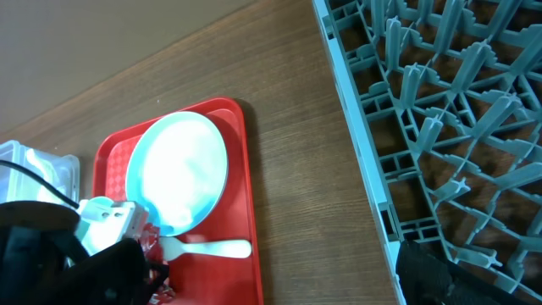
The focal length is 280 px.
Query: With the red tray at x=212, y=280 as the reference, is the pale blue plate at x=178, y=165 down or up on screen?
Result: up
Query: To back off from the pale blue plate at x=178, y=165, should the gripper slide right or left?
Result: right
Query: gripper needs to avoid the red tray at x=212, y=280 — move left or right?
Result: right
Query: After the gripper moves 10cm in its pointing direction, are the fingertips beyond the point level with the red tray at x=212, y=280?
Result: no
